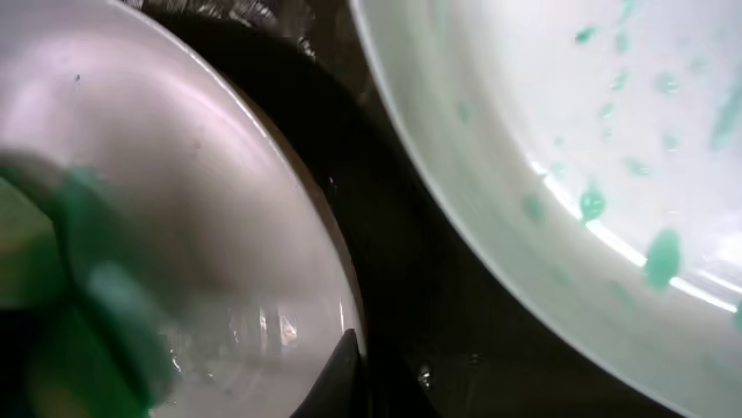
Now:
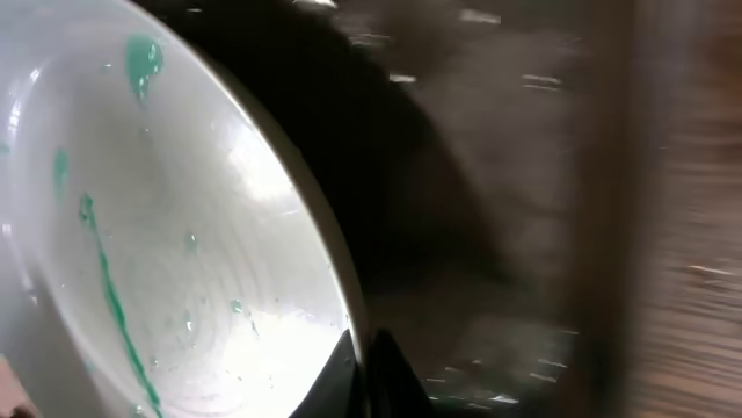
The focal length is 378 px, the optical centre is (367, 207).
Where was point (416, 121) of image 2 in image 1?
moved
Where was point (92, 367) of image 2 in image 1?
out of view
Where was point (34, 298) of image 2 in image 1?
out of view
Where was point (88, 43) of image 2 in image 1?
out of view
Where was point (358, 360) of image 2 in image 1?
on the gripper
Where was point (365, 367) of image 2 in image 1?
on the gripper
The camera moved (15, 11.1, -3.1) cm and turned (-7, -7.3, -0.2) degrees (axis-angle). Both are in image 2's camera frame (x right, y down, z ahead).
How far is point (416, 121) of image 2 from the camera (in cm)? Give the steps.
In image 1: it moved, so can't triangulate
Depth ≈ 8.6 cm
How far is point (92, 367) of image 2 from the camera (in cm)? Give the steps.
In image 1: out of view, so can't triangulate
Depth ≈ 14.9 cm
